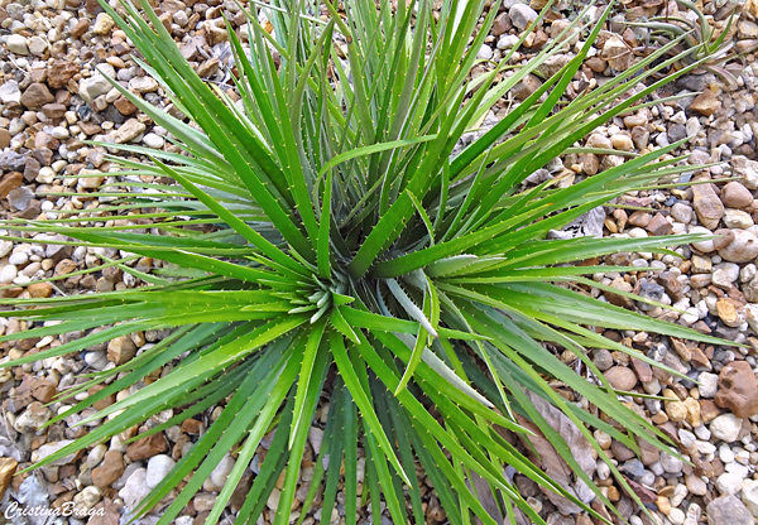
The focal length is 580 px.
How far away does the pebble at [706, 205] sit from the point where this was shot?
Answer: 49.9 centimeters.
Where along the depth axis is the spot at [752, 250], counting from the camera?
Answer: 48.2 centimeters.
Depth of the spot at [6, 270] from the viewer?
Answer: 50.4 centimeters.
Quick sanity check: the spot at [451, 64] more than 70 centimeters out from the camera? True or false?
Answer: False.
Has the spot at [42, 399] got more than 30 centimeters of space between it and the camera? True or false?
Answer: True.
Taking depth into account, what's the distance between the spot at [752, 250] and the pebble at [706, 205]?
Answer: 5.2 centimeters.
